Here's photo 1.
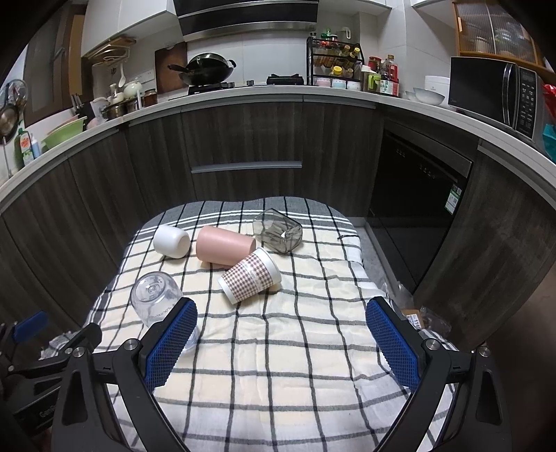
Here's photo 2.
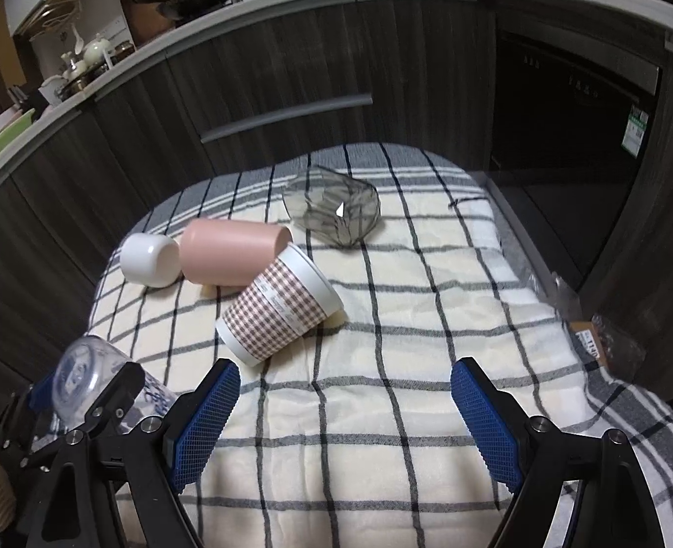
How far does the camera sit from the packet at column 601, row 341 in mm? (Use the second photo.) The packet at column 601, row 341 sits about 405 mm away.
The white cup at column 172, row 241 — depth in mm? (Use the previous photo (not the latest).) Its depth is about 402 mm.
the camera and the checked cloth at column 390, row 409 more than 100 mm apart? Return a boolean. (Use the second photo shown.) True
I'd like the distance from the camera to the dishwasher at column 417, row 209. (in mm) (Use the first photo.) 677 mm, roughly.
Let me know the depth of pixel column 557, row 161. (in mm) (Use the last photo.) The depth is 544 mm.
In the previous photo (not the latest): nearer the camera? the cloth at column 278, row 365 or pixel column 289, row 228 The cloth at column 278, row 365 is closest.
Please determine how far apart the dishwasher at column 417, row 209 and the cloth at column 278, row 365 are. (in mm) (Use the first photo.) It comes to 718 mm.
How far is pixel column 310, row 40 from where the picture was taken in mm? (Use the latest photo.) I'd estimate 678 mm.
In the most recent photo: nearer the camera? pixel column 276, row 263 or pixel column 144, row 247 Pixel column 276, row 263 is closer.
